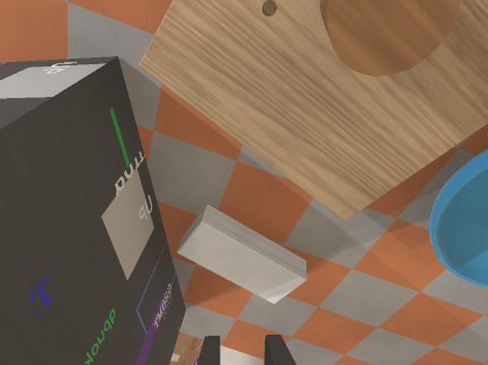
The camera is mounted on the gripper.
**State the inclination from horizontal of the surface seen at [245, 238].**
89°

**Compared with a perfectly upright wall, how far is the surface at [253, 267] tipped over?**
90°

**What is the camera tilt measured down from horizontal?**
54°

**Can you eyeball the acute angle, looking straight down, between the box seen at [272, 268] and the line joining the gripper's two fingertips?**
30°

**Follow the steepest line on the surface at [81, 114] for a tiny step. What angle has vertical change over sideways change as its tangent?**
90°

